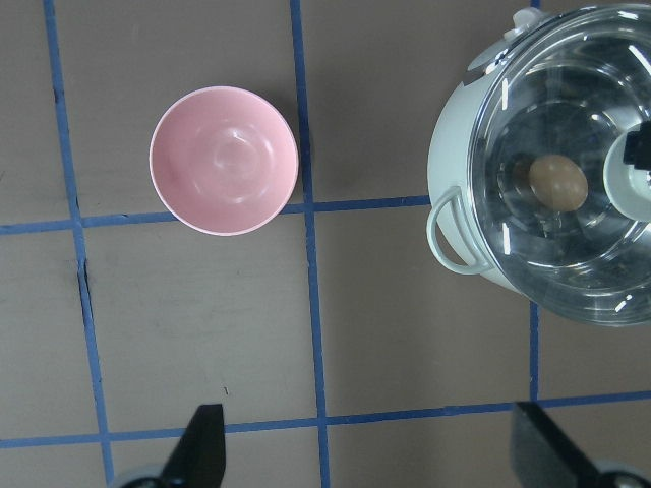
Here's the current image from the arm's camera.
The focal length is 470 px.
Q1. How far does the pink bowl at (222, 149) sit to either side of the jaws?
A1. left 4.7 inches

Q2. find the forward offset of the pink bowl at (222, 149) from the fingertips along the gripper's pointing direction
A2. 12.7 inches

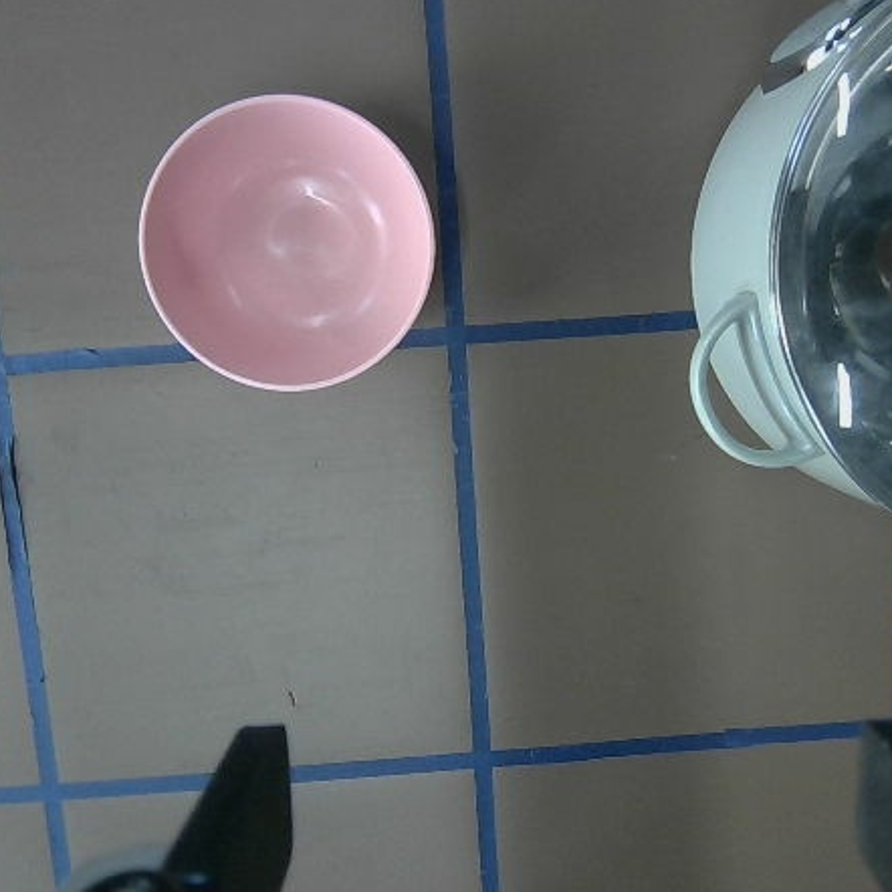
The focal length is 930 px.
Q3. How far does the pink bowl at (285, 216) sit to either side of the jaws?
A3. left 4.7 inches

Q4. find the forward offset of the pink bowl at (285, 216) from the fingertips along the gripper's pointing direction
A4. 12.7 inches

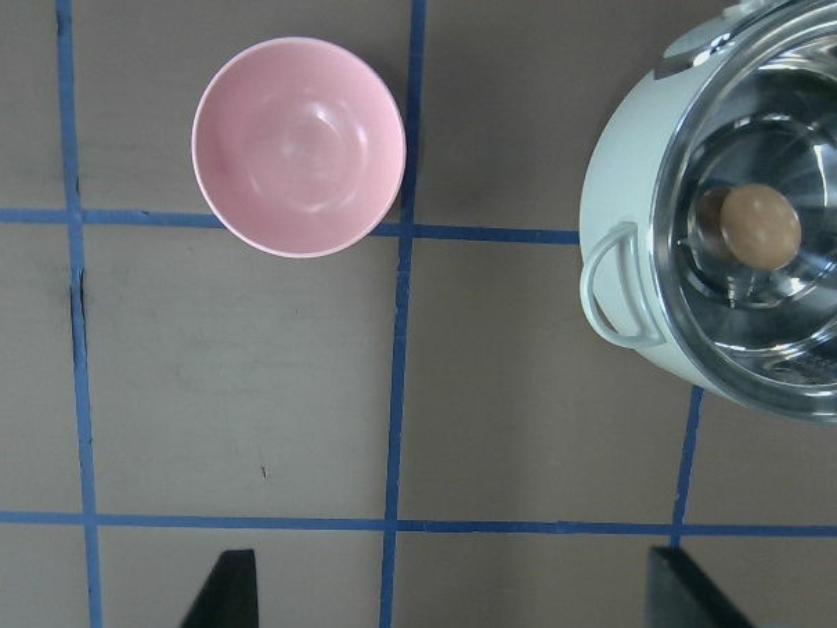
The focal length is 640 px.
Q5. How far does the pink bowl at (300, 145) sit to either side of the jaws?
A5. left 3.2 inches

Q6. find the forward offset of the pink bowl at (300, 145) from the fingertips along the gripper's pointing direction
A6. 11.9 inches

